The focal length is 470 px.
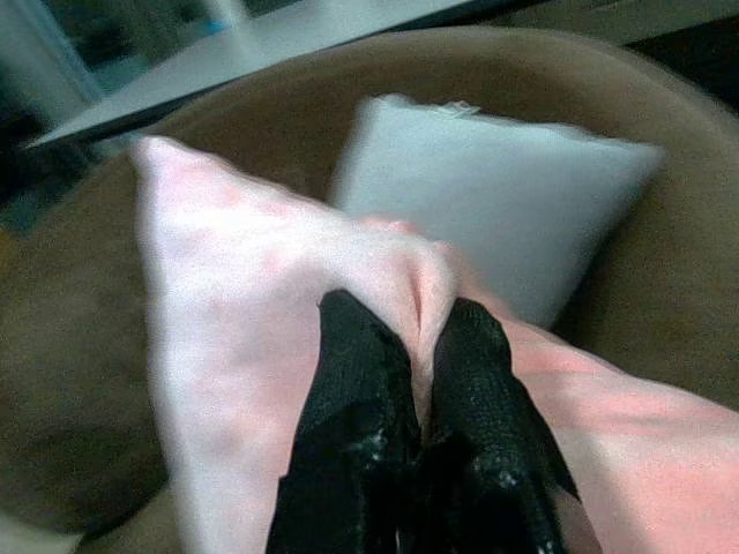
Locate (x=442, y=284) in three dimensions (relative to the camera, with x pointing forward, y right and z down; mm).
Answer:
(83, 13, 2)

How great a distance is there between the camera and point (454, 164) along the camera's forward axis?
37.9 centimetres

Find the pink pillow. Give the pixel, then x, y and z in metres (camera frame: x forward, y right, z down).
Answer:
(232, 300), at (0.138, -0.041, 0.008)

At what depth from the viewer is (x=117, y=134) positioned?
856mm

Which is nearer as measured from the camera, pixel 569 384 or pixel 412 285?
pixel 412 285

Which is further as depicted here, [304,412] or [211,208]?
[211,208]

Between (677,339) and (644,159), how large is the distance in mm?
139

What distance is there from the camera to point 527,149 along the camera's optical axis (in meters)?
0.360

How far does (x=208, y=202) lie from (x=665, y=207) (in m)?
0.343

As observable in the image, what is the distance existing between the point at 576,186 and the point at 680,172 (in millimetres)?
91

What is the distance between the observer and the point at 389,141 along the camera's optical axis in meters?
0.441

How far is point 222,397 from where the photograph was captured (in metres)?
0.132

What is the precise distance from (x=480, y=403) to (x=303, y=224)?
90 millimetres

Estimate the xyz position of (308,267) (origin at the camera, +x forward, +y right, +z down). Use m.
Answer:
(0.114, -0.015, -0.002)

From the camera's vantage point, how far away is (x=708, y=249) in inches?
13.34

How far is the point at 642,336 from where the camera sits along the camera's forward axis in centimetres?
38.1

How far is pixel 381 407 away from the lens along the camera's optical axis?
61mm

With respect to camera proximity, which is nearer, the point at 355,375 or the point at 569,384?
the point at 355,375
